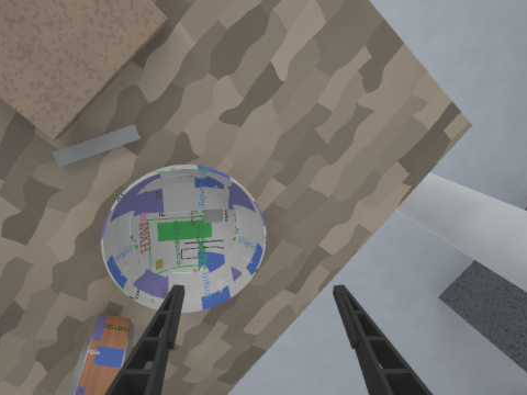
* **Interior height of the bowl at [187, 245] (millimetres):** 42
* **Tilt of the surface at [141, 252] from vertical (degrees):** 44
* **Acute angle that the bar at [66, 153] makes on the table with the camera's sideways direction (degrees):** 16
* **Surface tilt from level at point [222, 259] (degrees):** 48
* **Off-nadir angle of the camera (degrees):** 25
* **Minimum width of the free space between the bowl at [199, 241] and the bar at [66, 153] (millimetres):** 30
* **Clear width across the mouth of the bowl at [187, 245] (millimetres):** 119
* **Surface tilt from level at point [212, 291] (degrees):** 72
